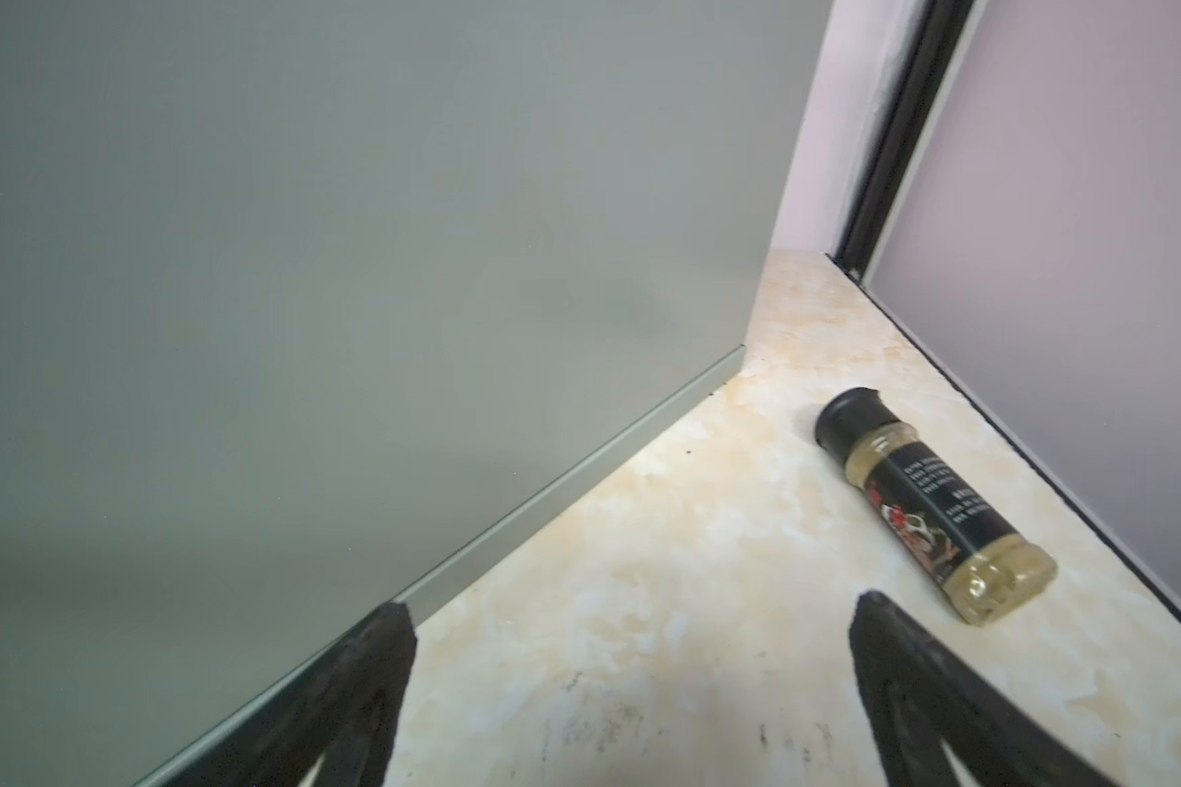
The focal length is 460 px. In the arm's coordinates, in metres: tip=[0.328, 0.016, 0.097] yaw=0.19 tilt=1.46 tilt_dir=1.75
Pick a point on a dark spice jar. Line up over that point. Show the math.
Dark spice jar: at (989, 568)
Where the gripper would land: (604, 784)
Offset right in the image ~ 0.148 m
Offset up in the image ~ 0.054 m
Image right, in the arm's axes = (cos(yaw), sin(yaw)) = (cos(0.19), sin(0.19)) = (0.982, 0.189)
Image up, in the arm's axes = (-sin(yaw), cos(yaw)) = (-0.189, 0.982)
Move = offset right * image right + offset up * image up = 0.148 * (0.982, 0.189) + 0.054 * (-0.189, 0.982) = (0.135, 0.081) m
Goal = tip + move = (0.328, 0.016) + (0.135, 0.081) = (0.463, 0.097) m
Length of the move = sqrt(0.135**2 + 0.081**2) = 0.157 m
Already lined up (within 0.02 m)? 0.157 >= 0.02, so no
